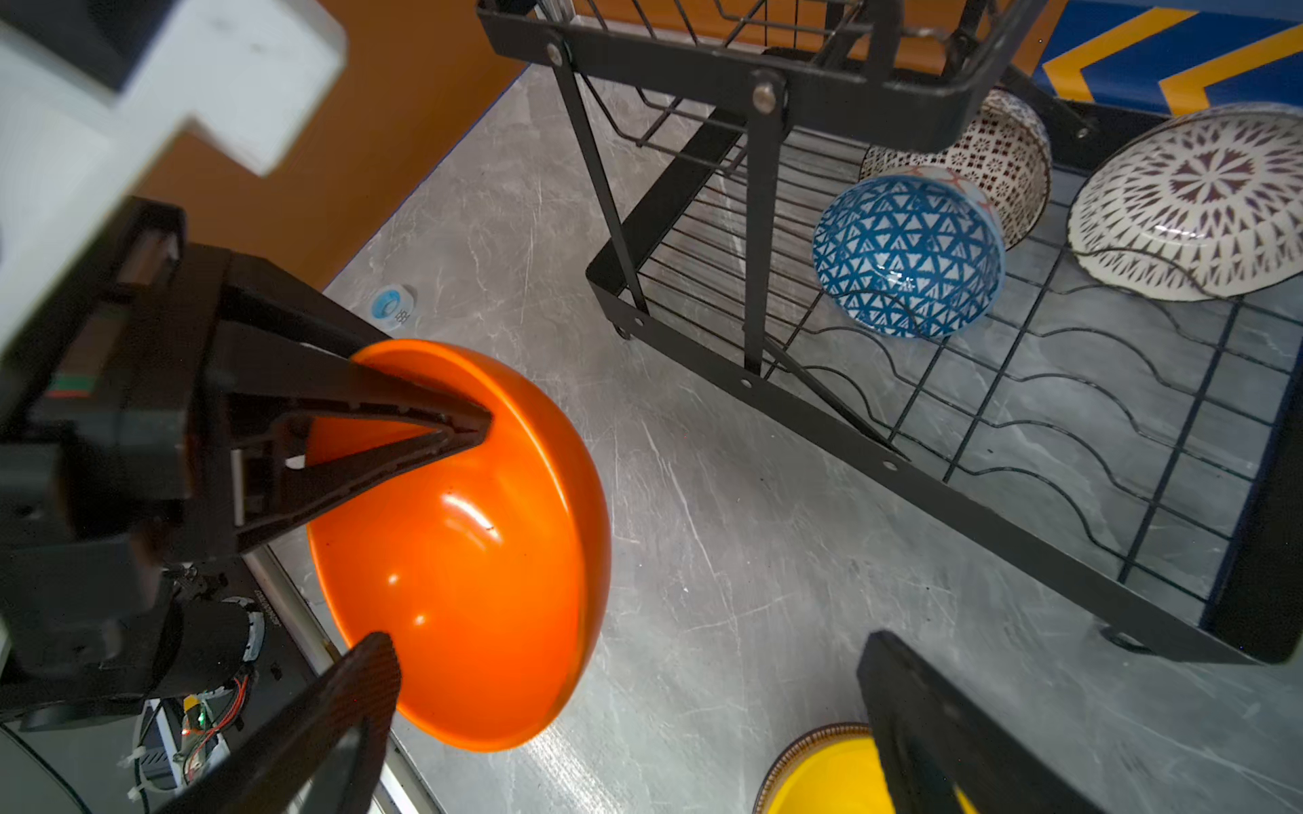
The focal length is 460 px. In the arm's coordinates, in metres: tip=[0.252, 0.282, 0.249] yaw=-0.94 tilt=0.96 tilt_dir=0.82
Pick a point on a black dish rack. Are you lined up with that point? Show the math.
Black dish rack: at (1097, 425)
Going straight down, the gripper lands at: (732, 650)
Offset right in the image ≈ 0.242 m
Offset up in the image ≈ 0.123 m
Image right, in the arm's axes = (cos(yaw), sin(yaw)) = (cos(-0.94), sin(-0.94)) = (0.590, -0.808)
Image up, in the arm's axes = (-sin(yaw), cos(yaw)) = (0.808, 0.590)
Move = offset right · image right + offset up · image up = 0.242 · (0.590, -0.808) + 0.123 · (0.808, 0.590) = (0.242, -0.123) m
New position = tip + move = (0.252, 0.282) + (0.242, -0.123) = (0.494, 0.159) m
Length of the move = √(0.242² + (-0.123)²) = 0.271 m
Lined up (within 0.02 m)? 0.271 ≥ 0.02, so no
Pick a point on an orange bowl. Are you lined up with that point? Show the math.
Orange bowl: at (463, 557)
Going straight down, the gripper lands at: (732, 650)
Offset right in the image ≈ -0.083 m
Offset up in the image ≈ 0.030 m
Image right, in the arm's axes = (cos(yaw), sin(yaw)) = (cos(-0.94), sin(-0.94)) = (0.590, -0.808)
Image up, in the arm's axes = (-sin(yaw), cos(yaw)) = (0.808, 0.590)
Move = offset right · image right + offset up · image up = -0.083 · (0.590, -0.808) + 0.030 · (0.808, 0.590) = (-0.025, 0.085) m
New position = tip + move = (0.252, 0.282) + (-0.025, 0.085) = (0.227, 0.367) m
Length of the move = √((-0.025)² + 0.085²) = 0.089 m
Lined up (within 0.02 m)? 0.089 ≥ 0.02, so no
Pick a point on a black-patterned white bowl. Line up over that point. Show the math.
Black-patterned white bowl: at (997, 154)
Going straight down, the gripper lands at: (732, 650)
Offset right in the image ≈ 0.192 m
Offset up in the image ≈ 0.257 m
Image right, in the arm's axes = (cos(yaw), sin(yaw)) = (cos(-0.94), sin(-0.94)) = (0.590, -0.808)
Image up, in the arm's axes = (-sin(yaw), cos(yaw)) = (0.808, 0.590)
Move = offset right · image right + offset up · image up = 0.192 · (0.590, -0.808) + 0.257 · (0.808, 0.590) = (0.321, -0.004) m
New position = tip + move = (0.252, 0.282) + (0.321, -0.004) = (0.573, 0.278) m
Length of the move = √(0.321² + (-0.004)²) = 0.321 m
Lined up before the move (within 0.02 m)? 0.321 ≥ 0.02, so no
